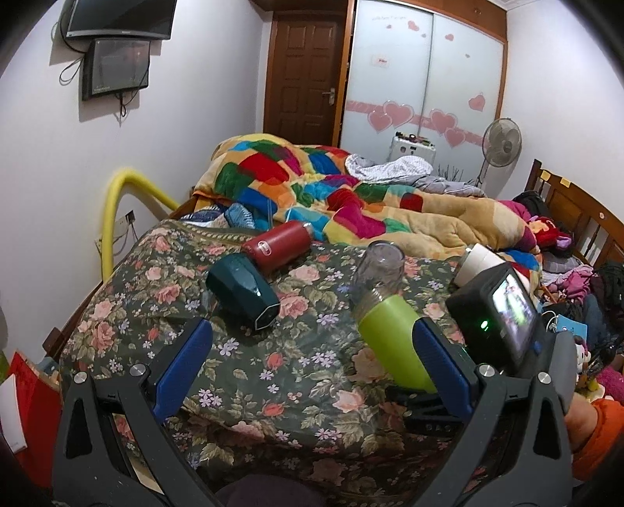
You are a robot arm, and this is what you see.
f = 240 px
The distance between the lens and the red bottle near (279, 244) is 0.4m.
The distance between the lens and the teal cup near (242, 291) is 0.3m.
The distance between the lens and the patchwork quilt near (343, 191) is 0.8m.
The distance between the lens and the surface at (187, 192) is 1.6m.
